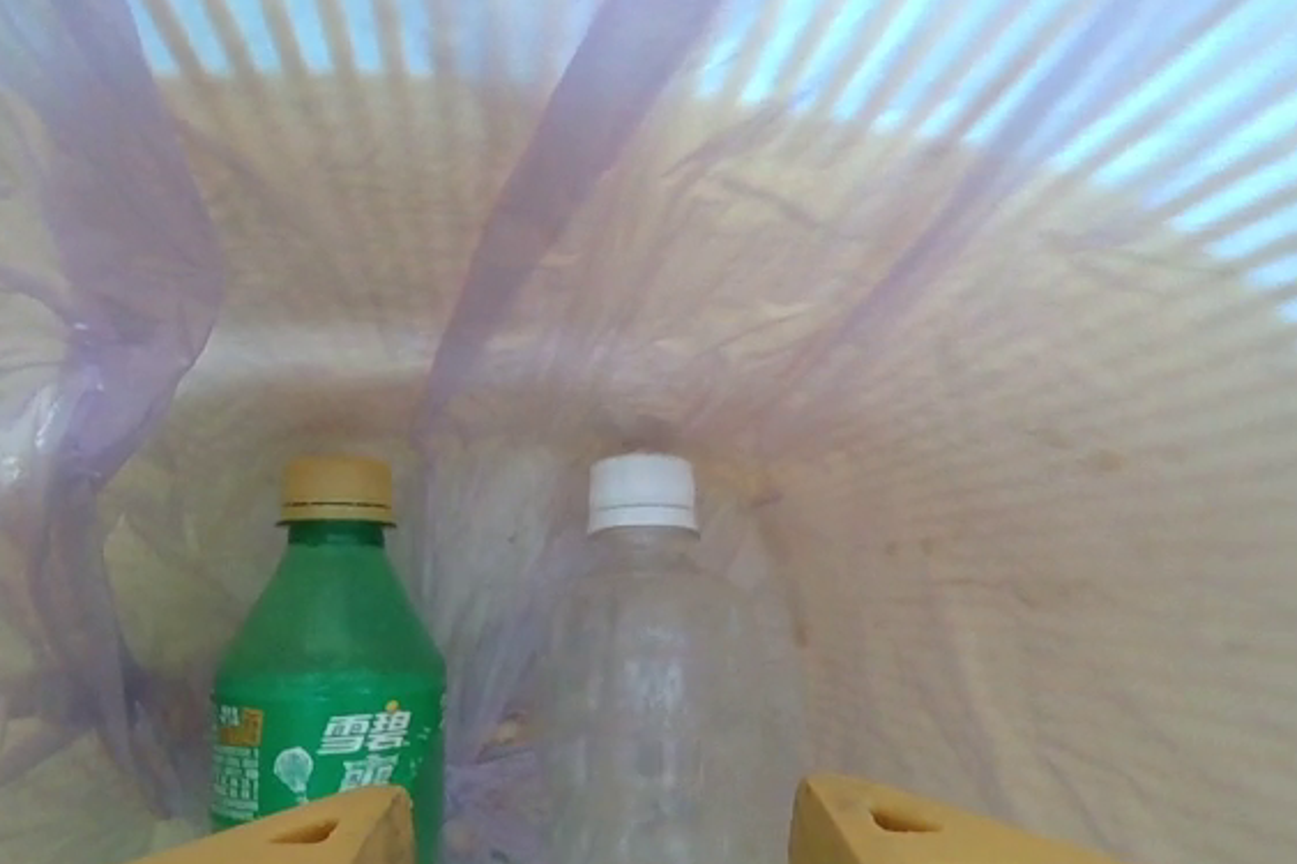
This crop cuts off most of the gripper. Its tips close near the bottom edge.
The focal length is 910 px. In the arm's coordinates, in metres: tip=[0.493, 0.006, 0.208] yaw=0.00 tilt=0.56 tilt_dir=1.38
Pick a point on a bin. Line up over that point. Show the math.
Bin: pixel (1010, 238)
Spot straight below the gripper: (532, 667)
Offset right in the image ≈ 0.058 m
Offset up in the image ≈ 0.070 m
Image right, in the arm's axes = (cos(yaw), sin(yaw)) = (cos(0.00), sin(0.00)) = (1.000, 0.000)
Image up, in the arm's axes = (-sin(yaw), cos(yaw)) = (0.000, 1.000)
Move = offset right * image right + offset up * image up = 0.058 * (1.000, 0.000) + 0.070 * (0.000, 1.000) = (0.058, 0.070) m
Target = tip + move = (0.493, 0.006) + (0.058, 0.070) = (0.551, 0.076) m
Length of the move = sqrt(0.058^2 + 0.070^2) = 0.091 m
Lined up before moving (within 0.02 m)? 0.091 >= 0.02, so no
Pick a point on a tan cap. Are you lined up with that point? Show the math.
Tan cap: pixel (337, 487)
Spot straight below the gripper: (532, 667)
Offset right in the image ≈ -0.051 m
Offset up in the image ≈ 0.052 m
Image right, in the arm's axes = (cos(yaw), sin(yaw)) = (cos(0.00), sin(0.00)) = (1.000, 0.000)
Image up, in the arm's axes = (-sin(yaw), cos(yaw)) = (0.000, 1.000)
Move = offset right * image right + offset up * image up = -0.051 * (1.000, 0.000) + 0.052 * (0.000, 1.000) = (-0.051, 0.052) m
Target = tip + move = (0.493, 0.006) + (-0.051, 0.052) = (0.442, 0.058) m
Length of the move = sqrt((-0.051)^2 + 0.052^2) = 0.073 m
Lined up (within 0.02 m)? 0.073 >= 0.02, so no
